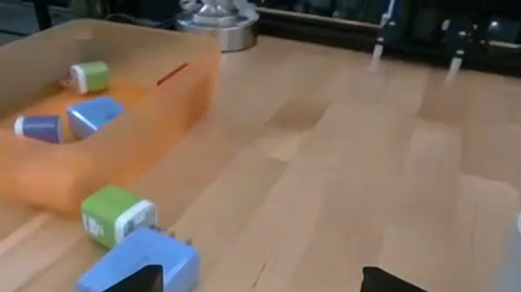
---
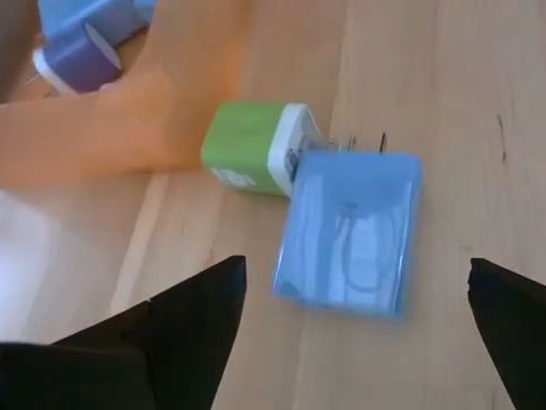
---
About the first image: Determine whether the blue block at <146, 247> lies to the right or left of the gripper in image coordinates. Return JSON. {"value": "left"}
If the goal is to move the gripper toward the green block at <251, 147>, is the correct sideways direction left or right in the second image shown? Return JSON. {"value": "left"}
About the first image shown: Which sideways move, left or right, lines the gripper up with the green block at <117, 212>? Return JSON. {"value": "left"}
